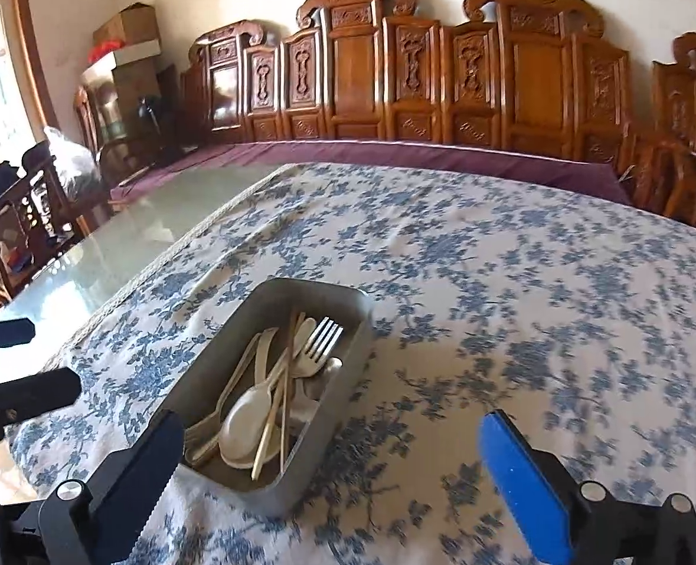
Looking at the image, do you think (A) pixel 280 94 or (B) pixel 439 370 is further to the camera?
(A) pixel 280 94

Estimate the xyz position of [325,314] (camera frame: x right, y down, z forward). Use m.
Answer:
(-0.023, 0.033, 0.369)

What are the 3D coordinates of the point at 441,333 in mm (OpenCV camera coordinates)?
(95, 50, 355)

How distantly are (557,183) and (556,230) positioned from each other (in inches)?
21.80

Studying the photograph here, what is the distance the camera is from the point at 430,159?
3.564 feet

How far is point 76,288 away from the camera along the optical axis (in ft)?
1.750

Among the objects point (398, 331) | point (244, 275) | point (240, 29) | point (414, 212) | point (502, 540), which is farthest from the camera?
point (240, 29)

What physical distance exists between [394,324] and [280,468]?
0.628 feet

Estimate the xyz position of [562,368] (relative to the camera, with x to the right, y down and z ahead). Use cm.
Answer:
(20.6, 7.7, 29.6)

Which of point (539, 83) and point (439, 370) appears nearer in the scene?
point (439, 370)

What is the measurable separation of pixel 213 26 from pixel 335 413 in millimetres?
2002

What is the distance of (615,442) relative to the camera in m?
0.224

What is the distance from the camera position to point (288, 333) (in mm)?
365

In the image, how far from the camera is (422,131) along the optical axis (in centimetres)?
128.1

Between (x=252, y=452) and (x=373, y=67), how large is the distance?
142.1cm

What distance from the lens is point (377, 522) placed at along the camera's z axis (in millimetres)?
213

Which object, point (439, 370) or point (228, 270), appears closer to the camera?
point (439, 370)

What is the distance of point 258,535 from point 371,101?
56.80 inches

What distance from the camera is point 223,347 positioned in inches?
12.52

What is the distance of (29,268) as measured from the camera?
3.061 feet

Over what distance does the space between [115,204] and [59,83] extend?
100.8 centimetres

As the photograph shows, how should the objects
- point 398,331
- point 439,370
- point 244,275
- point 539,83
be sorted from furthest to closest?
point 539,83
point 244,275
point 398,331
point 439,370

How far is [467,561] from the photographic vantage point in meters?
0.179
